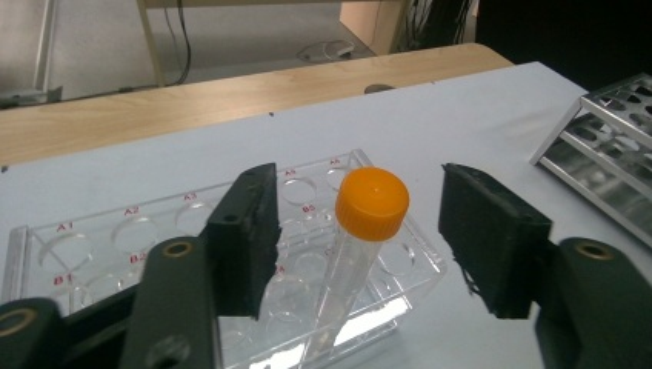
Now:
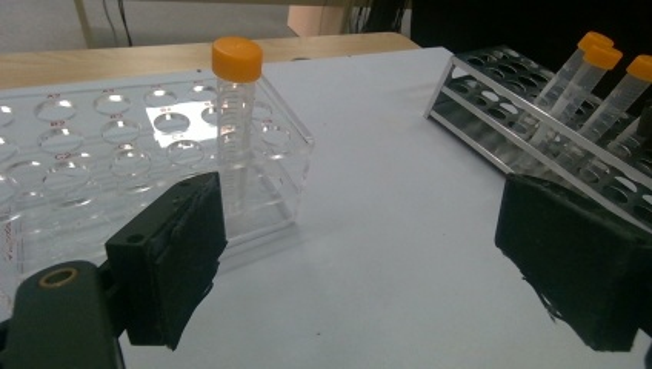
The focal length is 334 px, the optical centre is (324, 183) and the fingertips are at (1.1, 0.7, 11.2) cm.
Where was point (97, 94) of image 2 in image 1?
[178, 203]
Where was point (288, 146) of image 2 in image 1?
[413, 277]
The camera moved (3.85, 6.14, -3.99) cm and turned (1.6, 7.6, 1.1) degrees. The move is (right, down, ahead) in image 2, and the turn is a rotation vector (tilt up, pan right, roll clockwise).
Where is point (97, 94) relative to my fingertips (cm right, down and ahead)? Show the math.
Same point in image 1: (178, 203)
Lens distortion: small
With the camera's turn undone = (178, 203) rotated by (-1.6, -7.6, -1.1) degrees = (122, 218)
Disparity in y = 218 - 94 = 124 px
Pixels from centre = 218 - 183 = 35 px
Depth = (focal length * move down - pixels from centre * move ahead) / disparity = (334 * 6.14 - 35 * (-3.99)) / 124 = (2050.76 - (-139.65)) / 124 = 2190.41 / 124 = 17.7 cm
Right of the camera = (x - centre x) * depth / focal length = (97 - 324) * 17.7 / 334 = -12.0 cm
Down from the camera = (y - centre y) * depth / focal length = (94 - 183) * 17.7 / 334 = -4.7 cm
Offset = (right, down, depth) - fingertips = (-12.0, -4.7, 17.7) - (1.1, 0.7, 11.2) = (-13.1, -5.4, 6.5) cm
Would the fingertips close on that exact spot? no
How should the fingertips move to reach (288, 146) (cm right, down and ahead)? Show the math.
Same point in image 1: (413, 277)
Lens distortion: small
With the camera's turn undone = (413, 277) rotated by (-1.6, -7.6, -1.1) degrees = (369, 283)
Disparity in y = 283 - 146 = 137 px
Pixels from centre = 283 - 183 = 100 px
Depth = (focal length * move down - pixels from centre * move ahead) / disparity = (334 * 6.14 - 100 * (-3.99)) / 137 = (2050.76 - (-399)) / 137 = 2449.76 / 137 = 17.9 cm
Right of the camera = (x - centre x) * depth / focal length = (288 - 324) * 17.9 / 334 = -1.9 cm
Down from the camera = (y - centre y) * depth / focal length = (146 - 183) * 17.9 / 334 = -2.0 cm
Offset = (right, down, depth) - fingertips = (-1.9, -2.0, 17.9) - (1.1, 0.7, 11.2) = (-3.0, -2.7, 6.7) cm
Would the fingertips close on that exact spot? no
